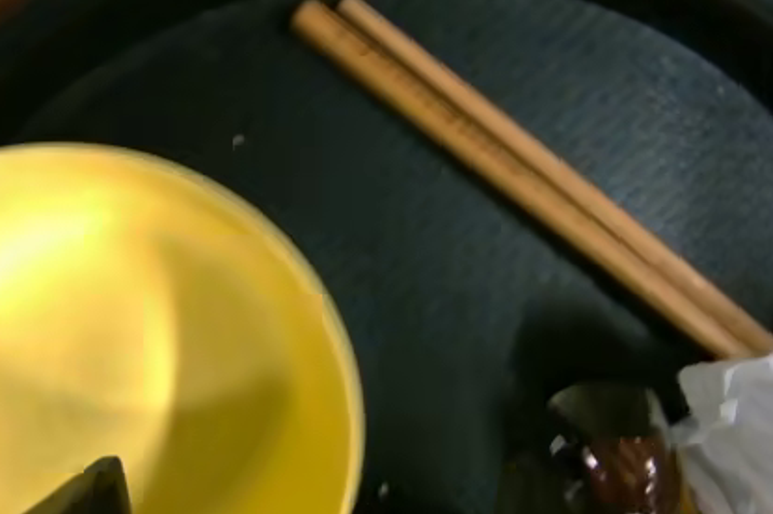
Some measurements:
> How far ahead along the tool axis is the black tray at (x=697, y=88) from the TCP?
11 cm
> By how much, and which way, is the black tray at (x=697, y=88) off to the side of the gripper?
11 cm to the right
